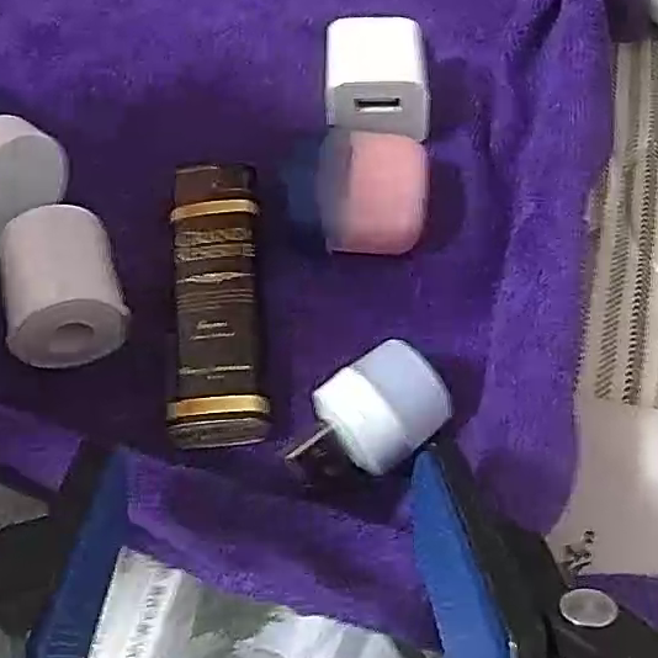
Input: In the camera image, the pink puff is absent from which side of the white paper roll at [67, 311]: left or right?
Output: left
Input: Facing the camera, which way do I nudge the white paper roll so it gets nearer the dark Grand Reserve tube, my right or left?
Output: left
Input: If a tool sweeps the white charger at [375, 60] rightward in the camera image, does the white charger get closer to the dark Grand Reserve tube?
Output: no
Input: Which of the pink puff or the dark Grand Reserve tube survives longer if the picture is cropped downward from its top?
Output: the dark Grand Reserve tube
